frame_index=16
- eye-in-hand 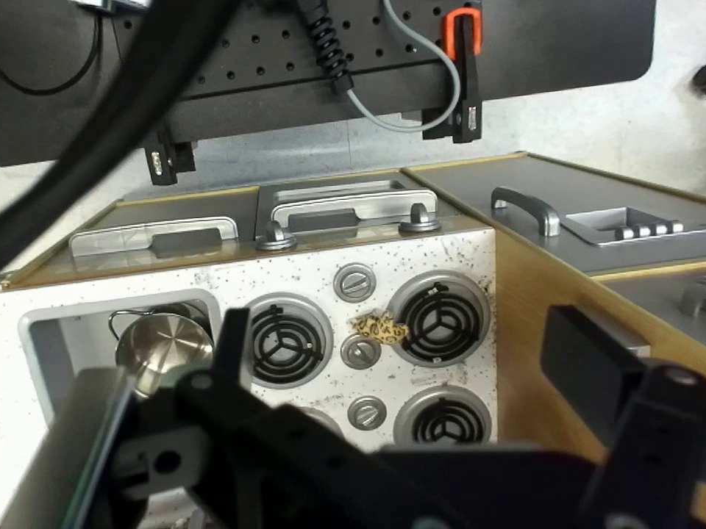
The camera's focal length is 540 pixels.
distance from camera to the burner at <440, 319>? 0.693 m.
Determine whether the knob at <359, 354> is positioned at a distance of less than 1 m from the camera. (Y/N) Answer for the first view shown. Y.
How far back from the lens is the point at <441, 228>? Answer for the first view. 0.699 m.
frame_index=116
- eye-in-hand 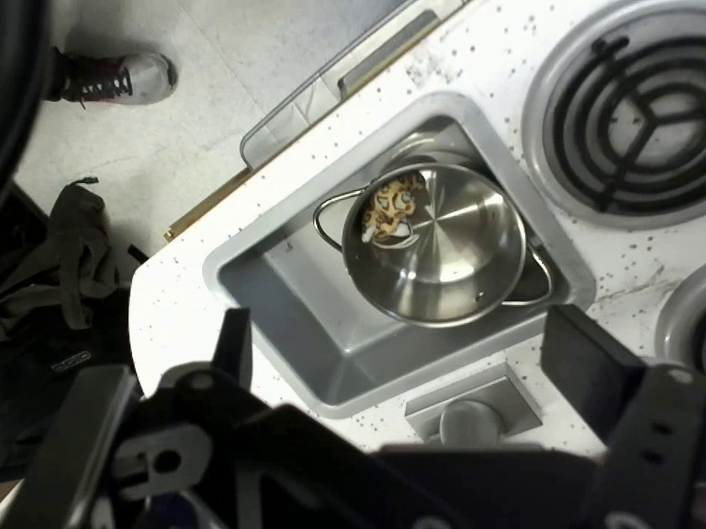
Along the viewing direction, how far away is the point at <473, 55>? 0.336 m.
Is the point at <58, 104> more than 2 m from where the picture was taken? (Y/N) N.
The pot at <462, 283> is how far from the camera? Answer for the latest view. 0.433 m.
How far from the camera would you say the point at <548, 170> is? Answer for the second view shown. 0.344 m.
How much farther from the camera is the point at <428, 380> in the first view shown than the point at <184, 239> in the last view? 0.285 m.
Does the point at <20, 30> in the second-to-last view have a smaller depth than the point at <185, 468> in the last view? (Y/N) N.
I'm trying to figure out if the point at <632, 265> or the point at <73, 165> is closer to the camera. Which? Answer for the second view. The point at <632, 265>.
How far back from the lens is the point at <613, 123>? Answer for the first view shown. 1.242 m.
